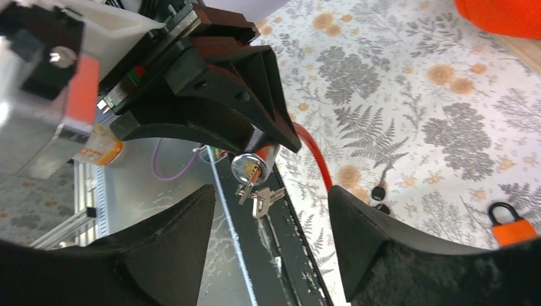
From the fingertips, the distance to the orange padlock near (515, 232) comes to 38.6 cm.
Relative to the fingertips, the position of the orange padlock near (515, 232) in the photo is lower.
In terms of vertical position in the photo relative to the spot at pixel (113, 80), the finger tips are further down.
